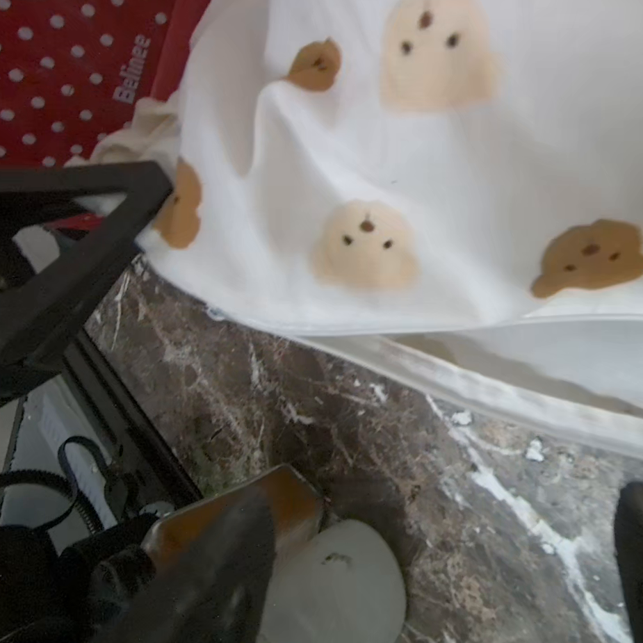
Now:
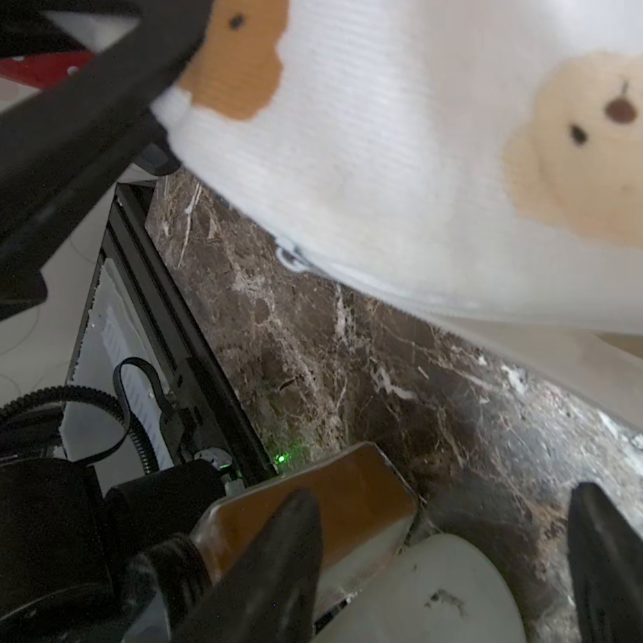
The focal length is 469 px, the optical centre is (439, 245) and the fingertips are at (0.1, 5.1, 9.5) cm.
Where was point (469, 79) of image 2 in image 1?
[289, 223]
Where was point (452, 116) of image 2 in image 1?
[282, 240]
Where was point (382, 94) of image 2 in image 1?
[248, 235]
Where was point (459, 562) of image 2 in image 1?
[351, 534]
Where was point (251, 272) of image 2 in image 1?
[179, 344]
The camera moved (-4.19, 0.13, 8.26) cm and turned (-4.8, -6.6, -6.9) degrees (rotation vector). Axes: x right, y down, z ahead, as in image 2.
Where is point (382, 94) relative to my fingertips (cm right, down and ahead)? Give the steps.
Match in image 1: (248, 235)
Lens distortion: small
With the camera's turn undone = (248, 235) rotated by (4.8, 6.6, 6.9) degrees = (312, 178)
Parallax in y = 178 - 94 = 84 px
Pixels from centre = 178 - 245 = -67 px
Depth = (focal length * move down - pixels from centre * move ahead) / parallax = (469 * 0.13 - (-67) * 8.26) / 84 = (60.97 - (-553.42)) / 84 = 614.39 / 84 = 7.3 cm
Right of the camera ≈ -0.9 cm
Down from the camera ≈ -2.2 cm
From the fingertips = (right, down, depth) - fingertips = (-0.9, -2.2, 7.3) - (0.1, 5.1, 9.5) = (-1.0, -7.3, -2.2) cm
Would closing now pinch that exact spot? no
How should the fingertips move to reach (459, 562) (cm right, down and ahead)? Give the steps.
Match in image 1: (351, 534)
Lens distortion: small
With the camera's turn undone = (351, 534) rotated by (4.8, 6.6, 6.9) degrees = (379, 469)
Parallax in y = 469 - 562 = -93 px
Pixels from centre = 469 - 245 = 224 px
Depth = (focal length * move down - pixels from centre * move ahead) / parallax = (469 * 0.13 - 224 * 8.26) / (-93) = (60.97 - 1850.24) / (-93) = -1789.27 / (-93) = 19.2 cm
Right of the camera ≈ 0.8 cm
Down from the camera ≈ 12.1 cm
From the fingertips = (right, down, depth) - fingertips = (0.8, 12.1, 19.2) - (0.1, 5.1, 9.5) = (0.7, 7.0, 9.7) cm
Would closing now pinch that exact spot? no
